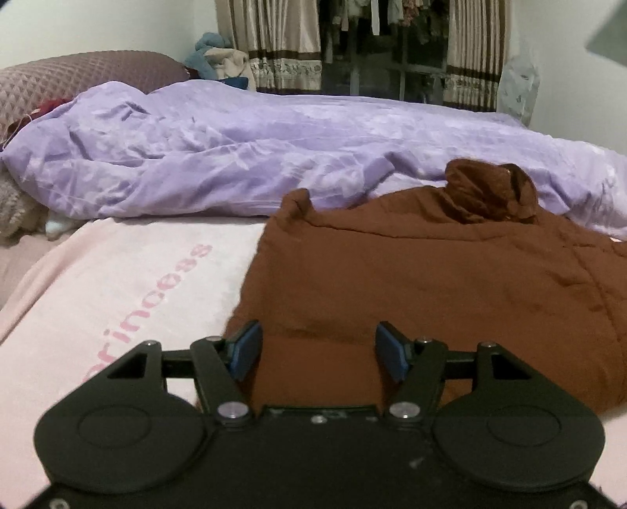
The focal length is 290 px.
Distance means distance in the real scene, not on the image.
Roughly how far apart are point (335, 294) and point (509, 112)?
2.531 metres

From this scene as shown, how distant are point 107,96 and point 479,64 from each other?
2.533 metres

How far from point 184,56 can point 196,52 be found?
11.2 centimetres

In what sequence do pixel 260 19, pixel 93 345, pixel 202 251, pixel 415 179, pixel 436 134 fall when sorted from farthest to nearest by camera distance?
1. pixel 260 19
2. pixel 436 134
3. pixel 415 179
4. pixel 202 251
5. pixel 93 345

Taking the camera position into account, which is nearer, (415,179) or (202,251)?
(202,251)

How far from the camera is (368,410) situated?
60mm

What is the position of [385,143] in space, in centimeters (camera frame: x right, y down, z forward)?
(13.4, -23.1, 56.4)

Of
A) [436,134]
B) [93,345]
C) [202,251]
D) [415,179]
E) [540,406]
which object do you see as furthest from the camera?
[436,134]

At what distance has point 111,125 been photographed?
0.531 metres

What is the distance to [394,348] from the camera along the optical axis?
0.112 metres

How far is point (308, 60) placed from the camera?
1926 mm

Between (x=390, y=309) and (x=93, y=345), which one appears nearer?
(x=390, y=309)

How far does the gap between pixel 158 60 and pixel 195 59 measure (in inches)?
25.35

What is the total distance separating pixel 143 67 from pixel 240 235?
61.90 inches

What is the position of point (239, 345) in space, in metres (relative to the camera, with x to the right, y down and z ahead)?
(-0.033, 0.036, 0.110)

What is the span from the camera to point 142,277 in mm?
313

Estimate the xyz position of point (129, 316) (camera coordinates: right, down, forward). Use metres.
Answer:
(-0.207, 0.066, 0.262)

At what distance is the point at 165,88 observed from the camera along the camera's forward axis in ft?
3.601

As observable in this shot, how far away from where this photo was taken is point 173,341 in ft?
0.796

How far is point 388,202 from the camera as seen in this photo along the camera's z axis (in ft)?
1.238

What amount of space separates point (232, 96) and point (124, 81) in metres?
0.604

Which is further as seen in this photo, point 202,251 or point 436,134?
point 436,134

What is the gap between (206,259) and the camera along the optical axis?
0.345 meters
